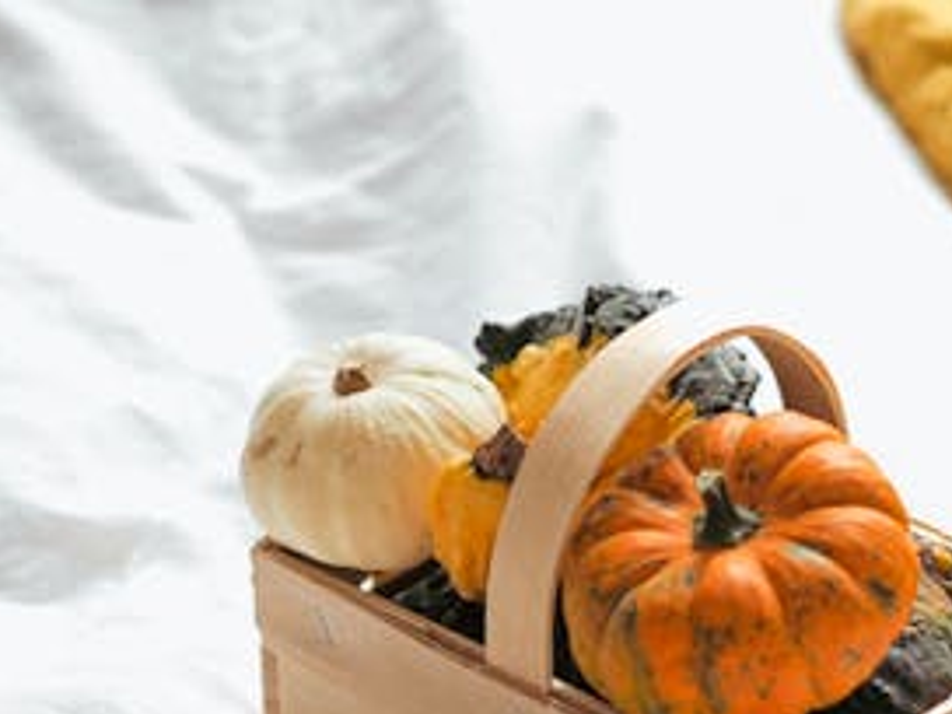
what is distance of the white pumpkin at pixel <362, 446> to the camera The white pumpkin at pixel <362, 446> sits about 1.011 meters away.
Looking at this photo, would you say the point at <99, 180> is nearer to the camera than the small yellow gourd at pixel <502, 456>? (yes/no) No.
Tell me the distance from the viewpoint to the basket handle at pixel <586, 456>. It's 0.960 meters away.
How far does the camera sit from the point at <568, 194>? That's 1.290 meters.
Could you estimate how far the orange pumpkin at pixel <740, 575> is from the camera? The camera is 0.941 meters from the orange pumpkin at pixel <740, 575>.
